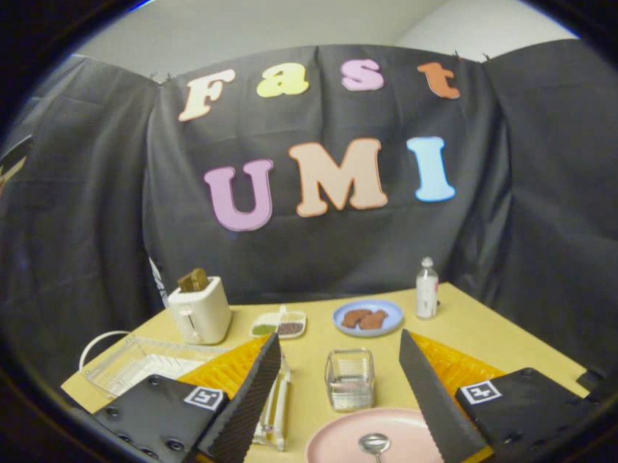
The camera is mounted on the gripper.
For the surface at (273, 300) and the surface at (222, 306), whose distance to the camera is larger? The surface at (273, 300)
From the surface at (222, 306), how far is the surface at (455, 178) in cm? Approx. 102.9 cm
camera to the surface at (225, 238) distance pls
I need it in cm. Approx. 100.2 cm
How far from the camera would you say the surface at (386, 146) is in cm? Approx. 89.2 cm
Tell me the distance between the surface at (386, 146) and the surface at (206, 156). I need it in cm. Approx. 79.0 cm
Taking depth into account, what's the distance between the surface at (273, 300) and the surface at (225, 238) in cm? Approx. 37.4 cm
